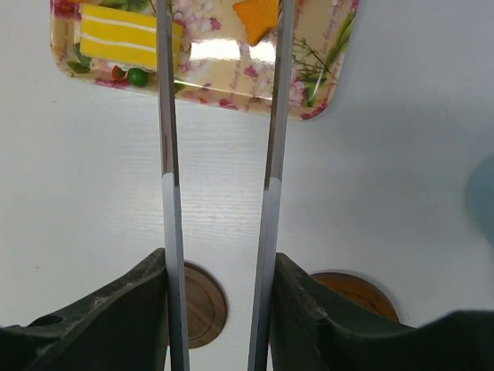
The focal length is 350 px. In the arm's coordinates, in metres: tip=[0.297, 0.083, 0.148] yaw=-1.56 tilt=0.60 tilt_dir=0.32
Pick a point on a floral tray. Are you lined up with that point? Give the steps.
Floral tray: at (222, 71)
Where the gripper would land if lowered straight down: (257, 184)
Error right in the picture ≈ -0.027 m
Error up in the picture ≈ 0.083 m
Picture right, in the arm's axes = (cos(yaw), sin(yaw)) = (cos(-1.56), sin(-1.56)) = (0.011, -1.000)
Picture up, in the arm's axes = (-sin(yaw), cos(yaw)) = (1.000, 0.011)
Move = error right × picture right + error up × picture up = -0.027 × (0.011, -1.000) + 0.083 × (1.000, 0.011) = (0.083, 0.028) m
Goal = tip + move = (0.297, 0.083) + (0.083, 0.028) = (0.380, 0.111) m
Length of the move = √(0.083² + 0.028²) = 0.088 m
Lined up (within 0.02 m)? 0.088 ≥ 0.02, so no
